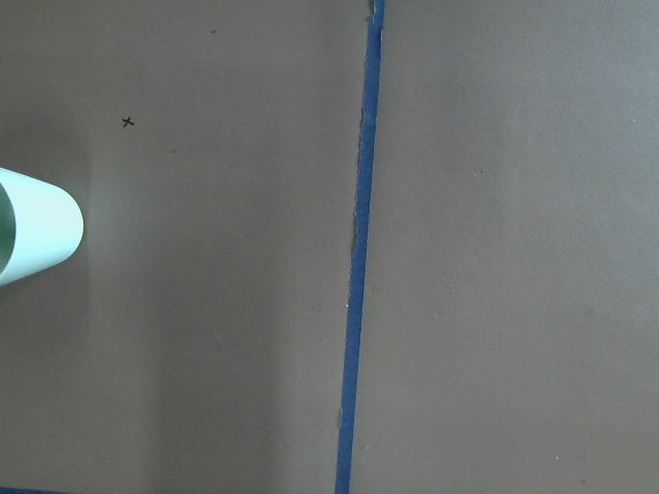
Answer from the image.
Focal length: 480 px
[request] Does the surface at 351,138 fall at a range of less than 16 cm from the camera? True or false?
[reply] False
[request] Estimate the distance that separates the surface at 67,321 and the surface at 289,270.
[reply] About 16.1 cm
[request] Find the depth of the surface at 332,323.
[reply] About 33.0 cm
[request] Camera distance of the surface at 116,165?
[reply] About 32.8 cm
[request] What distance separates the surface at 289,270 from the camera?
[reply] About 32.8 cm
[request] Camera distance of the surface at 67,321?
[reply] About 33.4 cm
